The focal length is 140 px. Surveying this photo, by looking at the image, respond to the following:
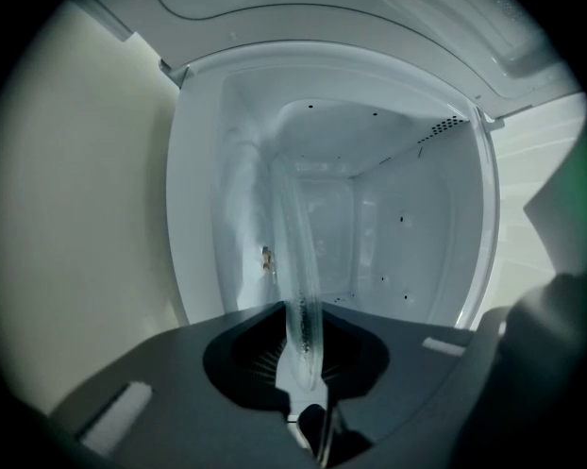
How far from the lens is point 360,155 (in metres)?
0.19

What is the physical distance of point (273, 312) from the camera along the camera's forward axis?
88 mm

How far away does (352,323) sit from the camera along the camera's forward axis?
0.07 m

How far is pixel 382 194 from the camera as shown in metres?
0.21

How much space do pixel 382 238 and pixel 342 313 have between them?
196 millimetres

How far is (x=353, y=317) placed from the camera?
0.236ft

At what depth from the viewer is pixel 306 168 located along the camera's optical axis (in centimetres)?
26.0

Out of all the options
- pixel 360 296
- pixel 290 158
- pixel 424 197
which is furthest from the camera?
pixel 360 296

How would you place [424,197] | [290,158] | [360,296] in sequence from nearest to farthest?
[424,197] < [290,158] < [360,296]

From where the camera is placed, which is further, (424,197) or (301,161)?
(301,161)

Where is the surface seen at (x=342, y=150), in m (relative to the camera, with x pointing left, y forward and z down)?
(-0.071, 0.187, -0.125)

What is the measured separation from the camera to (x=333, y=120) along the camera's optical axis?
117 millimetres

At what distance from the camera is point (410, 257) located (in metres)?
0.16

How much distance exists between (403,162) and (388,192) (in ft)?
0.19

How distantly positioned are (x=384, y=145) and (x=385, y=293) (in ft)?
0.73

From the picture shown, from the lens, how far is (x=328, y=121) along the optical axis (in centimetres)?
12.0

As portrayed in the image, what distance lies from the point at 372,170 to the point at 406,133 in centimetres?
12.2

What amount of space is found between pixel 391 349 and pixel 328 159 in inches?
10.24

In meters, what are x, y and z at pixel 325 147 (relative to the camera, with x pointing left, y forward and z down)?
(-0.045, 0.184, -0.125)

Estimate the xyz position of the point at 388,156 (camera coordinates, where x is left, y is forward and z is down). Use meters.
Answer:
(-0.133, 0.163, -0.111)

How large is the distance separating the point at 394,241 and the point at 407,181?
0.09m

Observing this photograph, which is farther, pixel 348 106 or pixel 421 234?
pixel 421 234

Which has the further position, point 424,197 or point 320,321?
point 424,197
